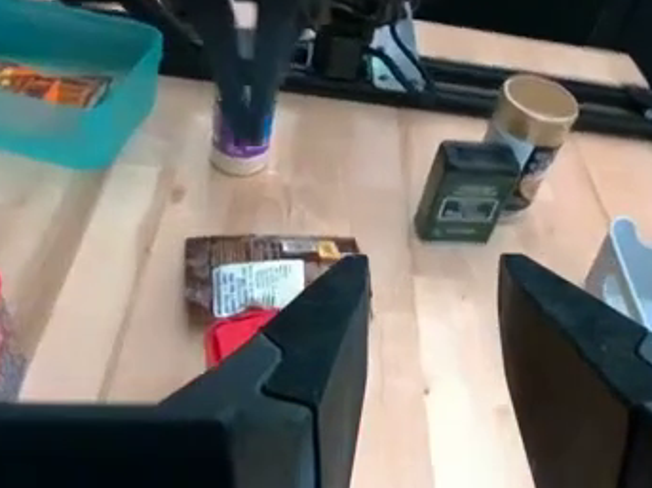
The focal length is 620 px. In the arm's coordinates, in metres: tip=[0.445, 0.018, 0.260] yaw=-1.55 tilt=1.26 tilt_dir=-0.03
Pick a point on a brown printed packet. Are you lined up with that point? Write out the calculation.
Brown printed packet: at (261, 278)
Where the gripper would land if lowered vertically: below the image
Gap right in the image ≈ -0.055 m
Gap up in the image ≈ 0.203 m
Image right, in the arm's axes = (cos(yaw), sin(yaw)) = (cos(-1.55), sin(-1.55)) = (0.021, -1.000)
Image up, in the arm's axes = (-sin(yaw), cos(yaw)) = (1.000, 0.021)
Move = gap right × image right + gap up × image up = -0.055 × (0.021, -1.000) + 0.203 × (1.000, 0.021) = (0.202, 0.059) m
Target = tip + move = (0.445, 0.018) + (0.202, 0.059) = (0.647, 0.077) m
Distance to move = √(0.202² + 0.059²) = 0.210 m
Lined up (within 0.02 m)? 0.210 ≥ 0.02, so no
